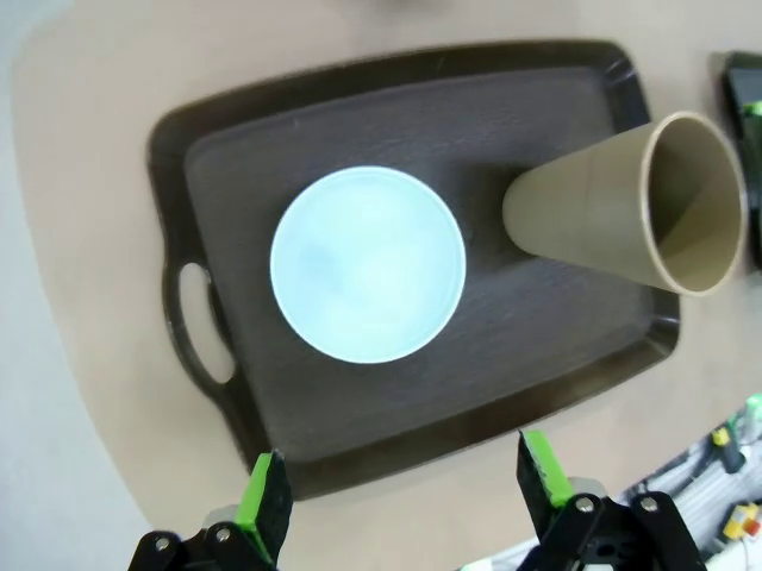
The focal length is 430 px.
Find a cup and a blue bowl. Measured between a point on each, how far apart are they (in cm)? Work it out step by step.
Cup: pixel (578, 219), depth ≈ 21.8 cm
Blue bowl: pixel (369, 252), depth ≈ 28.0 cm
Difference in the image plane ≈ 11.6 cm
Depth difference = 28.0 - 21.8 = 6.2 cm
Total distance = √(difference in the image plane² + depth difference²) = √(11.6² + 6.2²) = 13.2 cm
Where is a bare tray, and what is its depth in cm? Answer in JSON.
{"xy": [543, 333], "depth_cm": 35.0}
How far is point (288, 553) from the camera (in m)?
0.333
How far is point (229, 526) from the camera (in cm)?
8.6
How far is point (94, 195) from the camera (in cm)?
24.3
